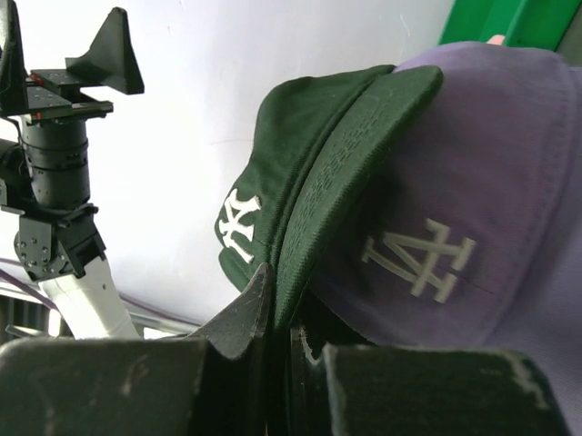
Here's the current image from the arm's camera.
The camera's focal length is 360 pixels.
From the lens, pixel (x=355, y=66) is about 642 millimetres away.
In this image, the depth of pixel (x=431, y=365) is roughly 33 millimetres.
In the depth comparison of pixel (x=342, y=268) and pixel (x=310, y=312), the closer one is pixel (x=310, y=312).
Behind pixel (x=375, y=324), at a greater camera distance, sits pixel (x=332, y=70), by 499 millimetres.
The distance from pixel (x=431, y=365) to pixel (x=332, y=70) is 679 millimetres.
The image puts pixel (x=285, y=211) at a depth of 135 millimetres.
